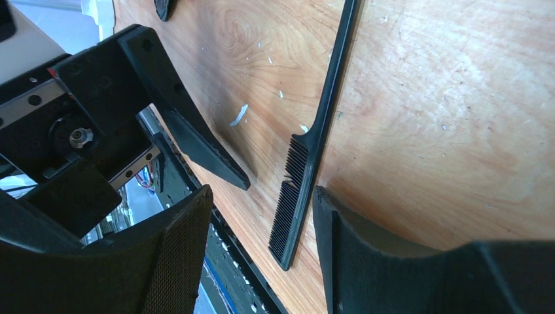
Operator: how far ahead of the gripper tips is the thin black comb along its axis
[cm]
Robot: 2.0 centimeters
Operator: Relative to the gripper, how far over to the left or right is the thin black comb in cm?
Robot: Right: 2.3 centimeters
